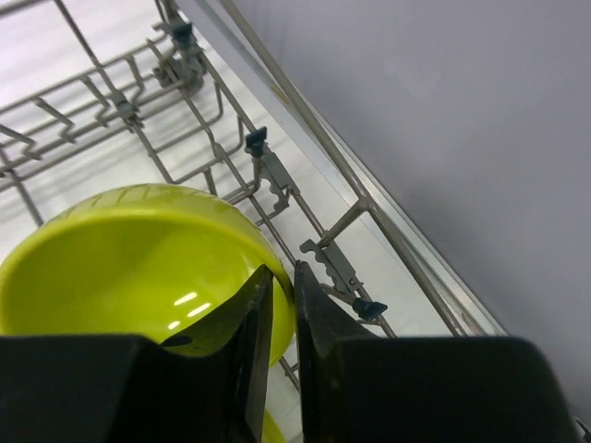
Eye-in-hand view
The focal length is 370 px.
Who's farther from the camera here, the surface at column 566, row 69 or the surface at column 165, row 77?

the surface at column 165, row 77

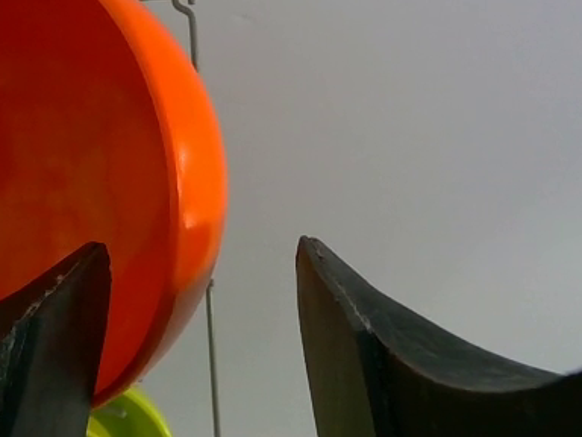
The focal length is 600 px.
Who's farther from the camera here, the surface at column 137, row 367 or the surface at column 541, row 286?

the surface at column 541, row 286

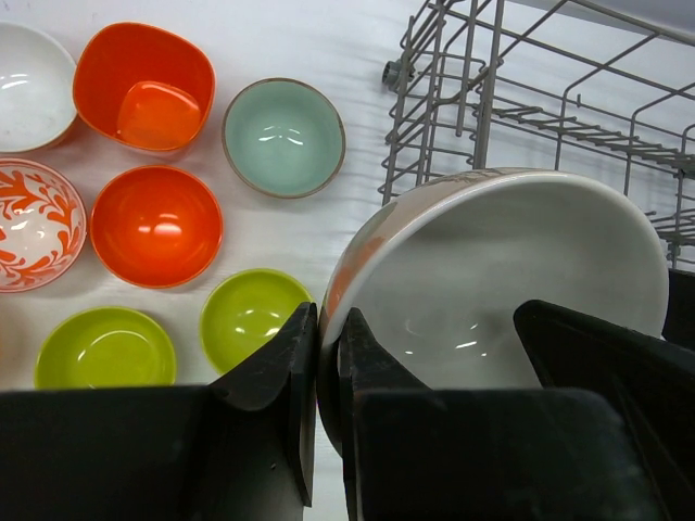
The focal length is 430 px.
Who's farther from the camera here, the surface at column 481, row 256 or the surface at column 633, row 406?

the surface at column 481, row 256

